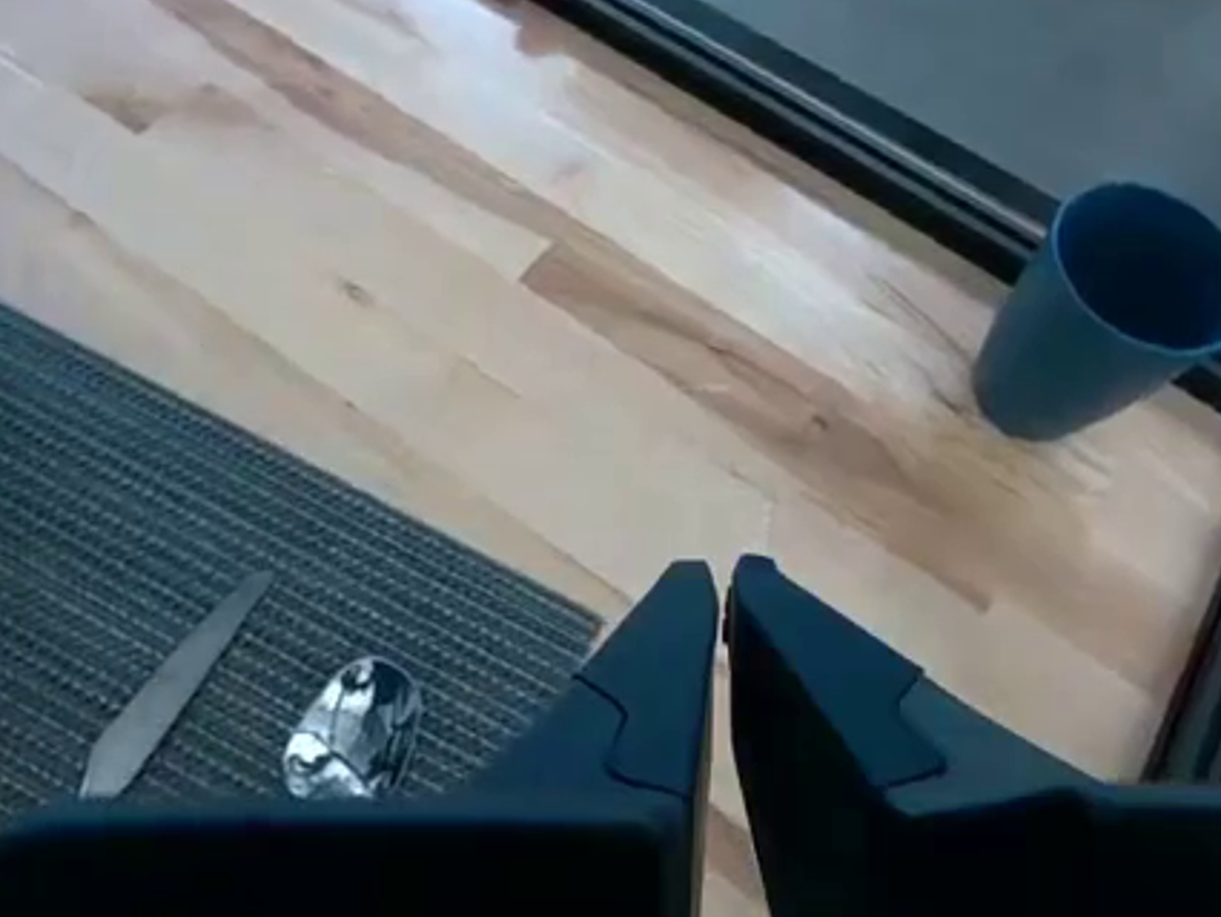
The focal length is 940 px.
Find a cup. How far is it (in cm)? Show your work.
Location: (1170, 299)
Edges: (1050, 236), (1148, 394)
Size in pixels = √((1148 - 1050)² + (394 - 236)²) = 186 px
Physical size ≈ 7.5 cm
Distance = focal length × physical size / size in pixels = 940 × 7.5 / 186 = 37.9 cm
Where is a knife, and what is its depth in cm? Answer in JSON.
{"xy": [133, 735], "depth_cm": 33.3}
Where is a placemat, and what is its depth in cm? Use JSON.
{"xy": [81, 508], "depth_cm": 36.7}
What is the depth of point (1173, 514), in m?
0.427
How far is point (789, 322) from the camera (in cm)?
44.6
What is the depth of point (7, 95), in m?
0.448
